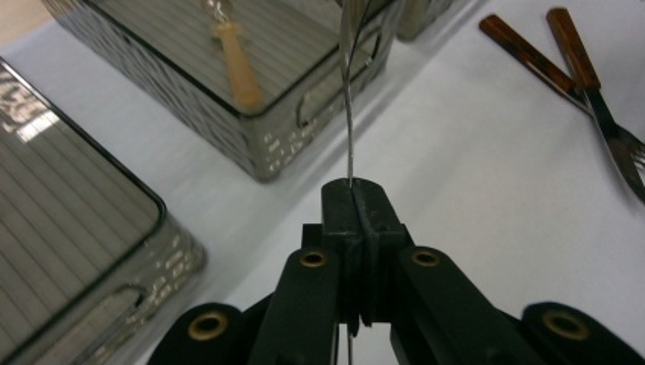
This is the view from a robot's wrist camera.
point column 557, row 338 depth from viewpoint - 0.053 metres
point column 370, row 142 distance to camera - 0.245 metres
distance from camera to point column 178, row 161 - 0.232 metres
point column 52, row 306-point column 110, row 146 closer to camera - Point column 52, row 306
point column 215, row 145 observed depth - 0.231 metres
lens-to-point column 262, row 254 distance - 0.206 metres
